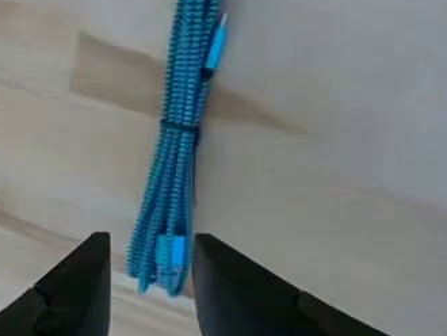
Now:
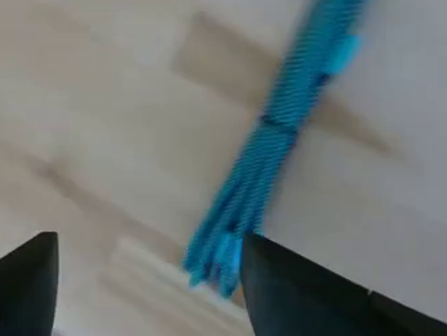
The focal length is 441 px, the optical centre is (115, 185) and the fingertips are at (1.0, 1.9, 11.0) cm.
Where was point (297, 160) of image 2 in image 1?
[206, 153]
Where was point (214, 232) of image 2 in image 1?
[149, 236]
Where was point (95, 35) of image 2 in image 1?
out of view
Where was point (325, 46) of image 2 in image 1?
[198, 44]
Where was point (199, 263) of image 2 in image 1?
[143, 266]
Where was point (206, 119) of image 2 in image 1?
[116, 133]
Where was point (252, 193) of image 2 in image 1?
[173, 192]
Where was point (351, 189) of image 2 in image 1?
[261, 168]
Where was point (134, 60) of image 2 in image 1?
[38, 92]
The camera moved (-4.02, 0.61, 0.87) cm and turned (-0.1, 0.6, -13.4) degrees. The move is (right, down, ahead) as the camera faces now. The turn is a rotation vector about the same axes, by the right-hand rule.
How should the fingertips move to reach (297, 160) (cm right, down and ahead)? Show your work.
Match in image 1: (206, 153)
Lens distortion: small
Corrected for the turn = (206, 153) rotated by (0.1, -0.6, 13.4) degrees = (206, 174)
Disparity in x = 206 - 297 = -91 px
Pixels from centre = 206 - 115 = 91 px
Depth = (focal length * move right - pixels from centre * move ahead) / disparity = (441 * (-4.02) - 91 * 0.87) / (-91) = (-1772.82 - 79.17) / (-91) = -1851.99 / (-91) = 20.4 cm
Right of the camera = (x - centre x) * depth / focal length = (297 - 115) * 20.4 / 441 = 8.4 cm
Down from the camera = (y - centre y) * depth / focal length = (160 - 185) * 20.4 / 441 = -1.2 cm
Offset = (right, down, depth) - fingertips = (8.4, -1.2, 20.4) - (1.0, 1.9, 11.0) = (7.4, -3.1, 9.4) cm
Is that point where the fingertips would close? no
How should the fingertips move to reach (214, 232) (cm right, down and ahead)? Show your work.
Match in image 1: (149, 236)
Lens distortion: small
Corrected for the turn = (149, 236) rotated by (0.1, -0.6, 13.4) degrees = (132, 241)
Disparity in x = 132 - 214 = -82 px
Pixels from centre = 132 - 115 = 17 px
Depth = (focal length * move right - pixels from centre * move ahead) / disparity = (441 * (-4.02) - 17 * 0.87) / (-82) = (-1772.82 - 14.79) / (-82) = -1787.61 / (-82) = 21.8 cm
Right of the camera = (x - centre x) * depth / focal length = (214 - 115) * 21.8 / 441 = 4.9 cm
Down from the camera = (y - centre y) * depth / focal length = (232 - 185) * 21.8 / 441 = 2.3 cm
Offset = (right, down, depth) - fingertips = (4.9, 2.3, 21.8) - (1.0, 1.9, 11.0) = (3.9, 0.4, 10.8) cm
Is that point where the fingertips would close? no
